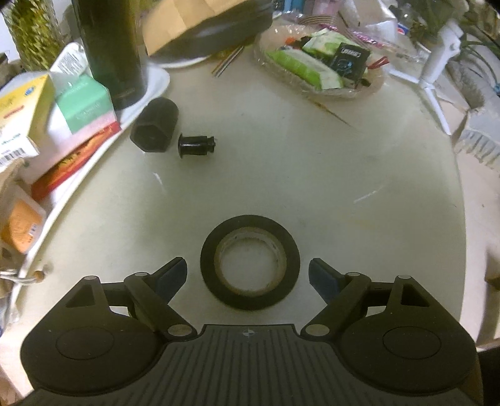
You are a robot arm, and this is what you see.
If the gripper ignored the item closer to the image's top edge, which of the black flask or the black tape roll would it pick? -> the black tape roll
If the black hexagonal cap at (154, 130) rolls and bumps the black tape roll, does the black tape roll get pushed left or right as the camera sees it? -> right
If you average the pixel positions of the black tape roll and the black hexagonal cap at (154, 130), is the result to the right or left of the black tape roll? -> left
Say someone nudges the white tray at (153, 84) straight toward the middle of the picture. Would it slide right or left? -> right
